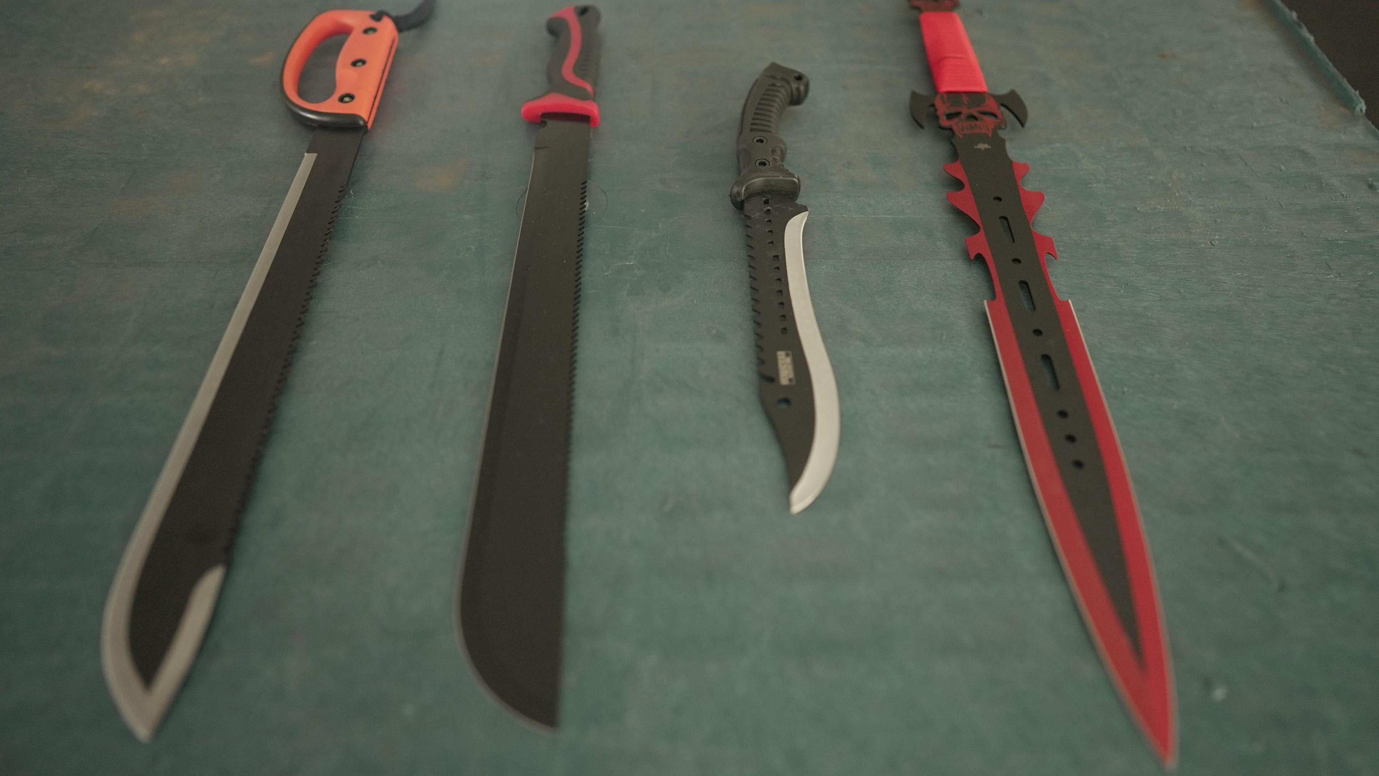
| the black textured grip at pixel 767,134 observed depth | 67 cm |
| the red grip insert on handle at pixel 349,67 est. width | 8 cm |
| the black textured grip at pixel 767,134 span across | 3 cm |
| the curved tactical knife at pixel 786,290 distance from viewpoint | 60 cm |
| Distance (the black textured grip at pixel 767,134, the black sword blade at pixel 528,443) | 30 cm |
